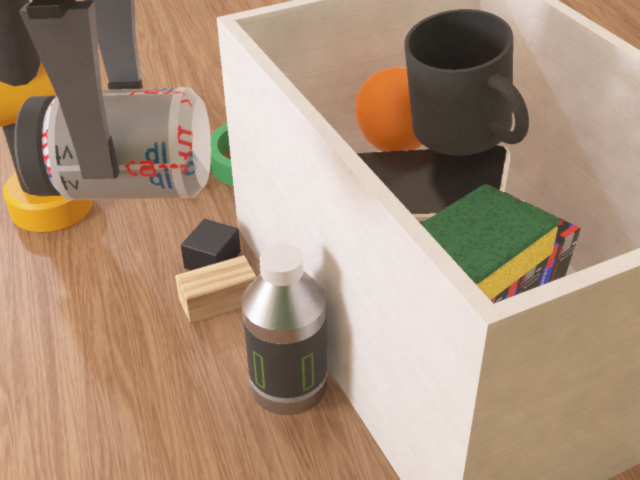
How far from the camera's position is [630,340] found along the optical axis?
1.632ft

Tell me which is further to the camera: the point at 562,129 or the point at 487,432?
the point at 562,129

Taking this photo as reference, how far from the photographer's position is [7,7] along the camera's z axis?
0.669m

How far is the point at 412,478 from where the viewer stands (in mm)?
585

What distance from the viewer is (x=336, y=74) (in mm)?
755

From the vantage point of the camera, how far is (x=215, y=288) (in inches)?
28.23

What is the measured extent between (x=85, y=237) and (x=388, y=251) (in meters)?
0.410

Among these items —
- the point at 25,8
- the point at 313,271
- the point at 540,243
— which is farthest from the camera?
the point at 313,271

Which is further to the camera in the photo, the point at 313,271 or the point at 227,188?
the point at 227,188

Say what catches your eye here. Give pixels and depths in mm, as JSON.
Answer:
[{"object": "sponge", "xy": [494, 237], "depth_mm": 574}]

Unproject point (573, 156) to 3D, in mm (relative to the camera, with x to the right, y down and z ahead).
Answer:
(215, -71, 722)

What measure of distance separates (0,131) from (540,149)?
0.595m

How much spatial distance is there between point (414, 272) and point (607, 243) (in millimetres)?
300

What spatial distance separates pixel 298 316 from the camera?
59.3cm

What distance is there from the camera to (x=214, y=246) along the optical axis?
76.0 centimetres

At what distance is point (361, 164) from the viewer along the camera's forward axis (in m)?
0.525

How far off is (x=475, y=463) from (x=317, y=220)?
0.202 m

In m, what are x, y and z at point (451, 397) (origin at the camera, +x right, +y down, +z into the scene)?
(0.075, 0.090, 0.486)
